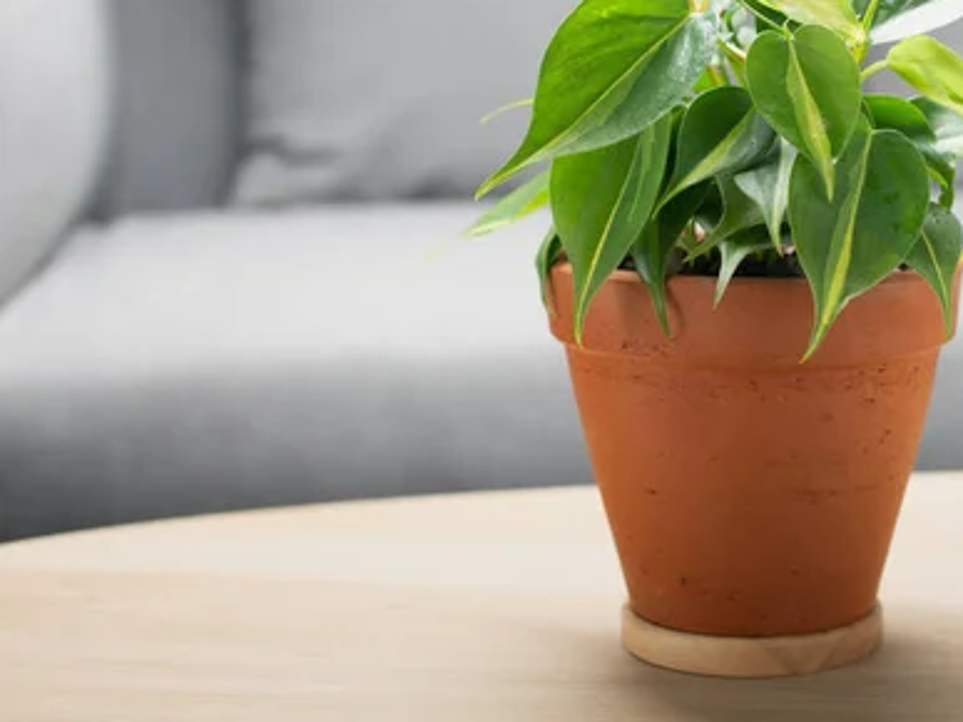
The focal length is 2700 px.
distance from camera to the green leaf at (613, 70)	31.6 inches
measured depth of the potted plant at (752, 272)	33.4 inches
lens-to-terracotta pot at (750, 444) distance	32.9 inches
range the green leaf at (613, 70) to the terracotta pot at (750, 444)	4.9 inches
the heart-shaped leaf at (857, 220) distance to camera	31.9 inches
